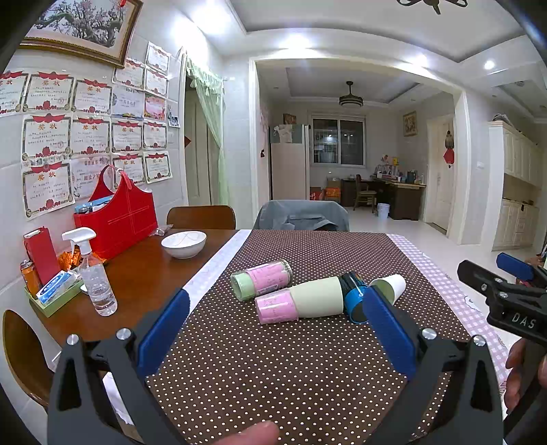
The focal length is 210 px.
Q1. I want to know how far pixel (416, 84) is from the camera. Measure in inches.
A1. About 93.5 inches.

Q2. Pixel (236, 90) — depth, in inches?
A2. About 85.0 inches.

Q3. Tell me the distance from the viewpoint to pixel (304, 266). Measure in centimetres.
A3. About 60.6 centimetres.

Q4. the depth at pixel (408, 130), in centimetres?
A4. About 364.8 centimetres.

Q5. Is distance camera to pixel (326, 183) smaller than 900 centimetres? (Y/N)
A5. Y.

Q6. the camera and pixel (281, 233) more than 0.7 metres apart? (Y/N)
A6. Y.

